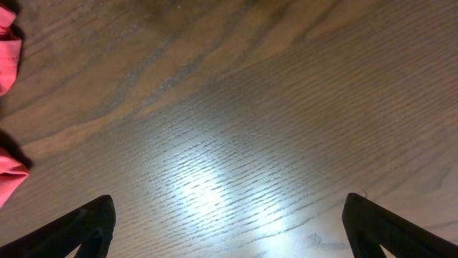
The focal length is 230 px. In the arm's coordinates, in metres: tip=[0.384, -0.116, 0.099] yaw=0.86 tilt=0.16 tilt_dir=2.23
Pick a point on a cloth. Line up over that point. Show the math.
Cloth: at (13, 170)
Where the gripper would land: (223, 133)
Offset right in the picture ≈ -0.190 m
Offset up in the picture ≈ -0.035 m
Picture right, in the arm's axes = (cos(yaw), sin(yaw)) = (cos(0.86), sin(0.86)) = (0.652, 0.758)
Picture up, in the arm's axes = (-sin(yaw), cos(yaw)) = (-0.758, 0.652)
Move = offset right × picture right + offset up × picture up = -0.190 × (0.652, 0.758) + (-0.035) × (-0.758, 0.652) = (-0.097, -0.167) m
Goal = tip + move = (0.384, -0.116) + (-0.097, -0.167) = (0.287, -0.283) m
Distance to move = √((-0.097)² + (-0.167)²) = 0.193 m
Lined up before moving (within 0.02 m)? 0.193 ≥ 0.02, so no
